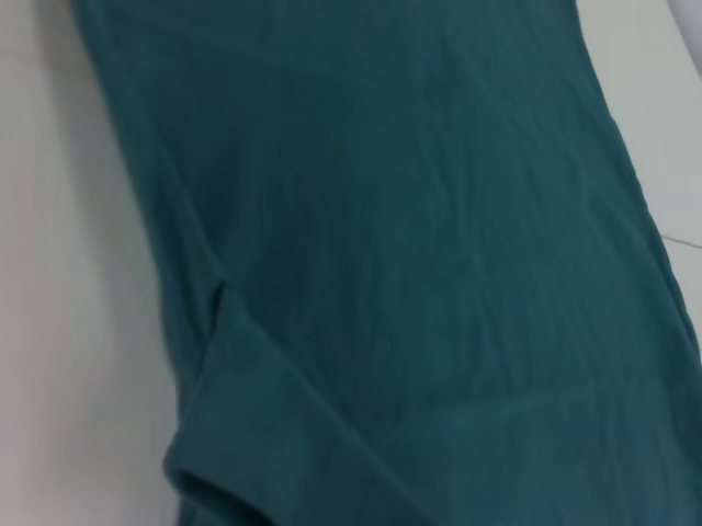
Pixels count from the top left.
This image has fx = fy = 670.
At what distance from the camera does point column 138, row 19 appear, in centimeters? 34.2 centimeters.
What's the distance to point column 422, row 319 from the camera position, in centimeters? 37.4 centimeters.
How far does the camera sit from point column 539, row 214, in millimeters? 494 millimeters.
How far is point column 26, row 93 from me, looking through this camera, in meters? 0.290 meters.
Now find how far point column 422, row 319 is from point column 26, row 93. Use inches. 8.8 inches.
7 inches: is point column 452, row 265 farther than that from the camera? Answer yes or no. Yes.
